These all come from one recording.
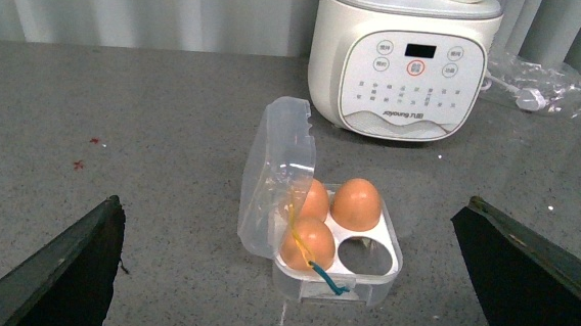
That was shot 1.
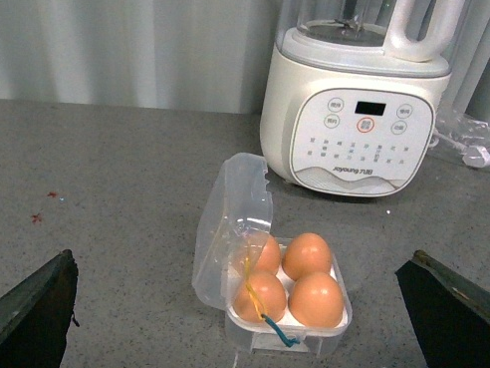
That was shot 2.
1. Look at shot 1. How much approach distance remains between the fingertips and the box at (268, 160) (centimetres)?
around 11.8 cm
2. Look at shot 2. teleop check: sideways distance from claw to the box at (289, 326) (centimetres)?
right by 5.7 cm
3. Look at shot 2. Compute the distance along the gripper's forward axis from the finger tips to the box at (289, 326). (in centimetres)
around 12.8 cm
